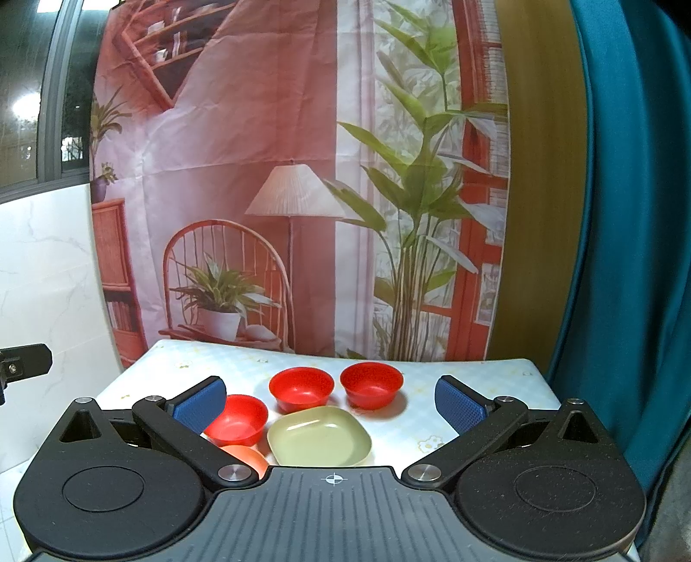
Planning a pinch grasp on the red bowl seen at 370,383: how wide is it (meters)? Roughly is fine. approx. 0.11 m
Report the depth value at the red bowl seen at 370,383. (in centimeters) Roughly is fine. approx. 63 cm
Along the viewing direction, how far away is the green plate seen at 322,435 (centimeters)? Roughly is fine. approx. 51 cm
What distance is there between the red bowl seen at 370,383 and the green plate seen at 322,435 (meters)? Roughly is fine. approx. 0.17 m
